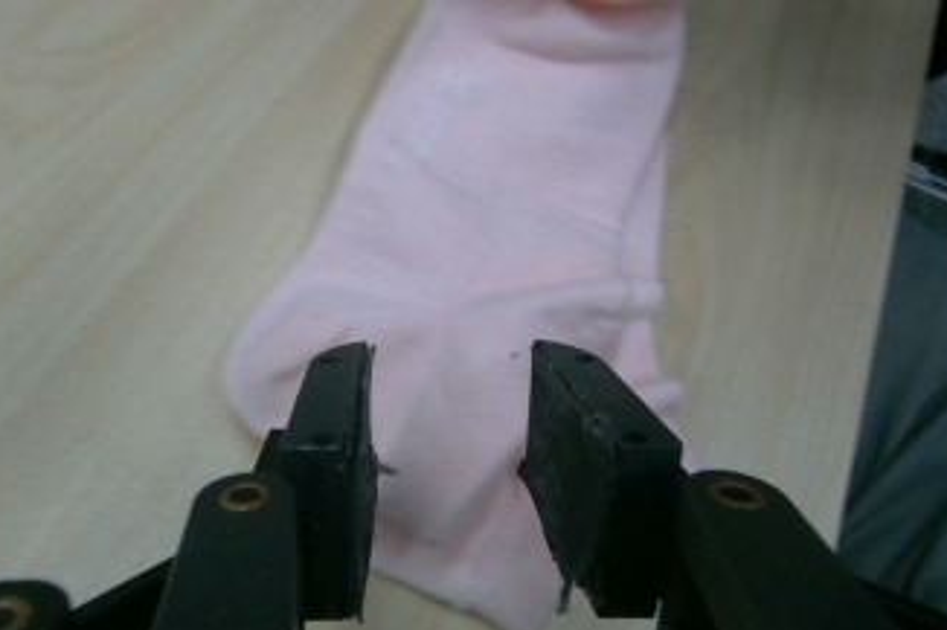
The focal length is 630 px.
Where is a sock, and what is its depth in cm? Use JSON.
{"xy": [509, 216], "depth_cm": 19.2}
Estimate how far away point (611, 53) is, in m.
0.225
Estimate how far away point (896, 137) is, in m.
0.226
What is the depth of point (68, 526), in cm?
14.1
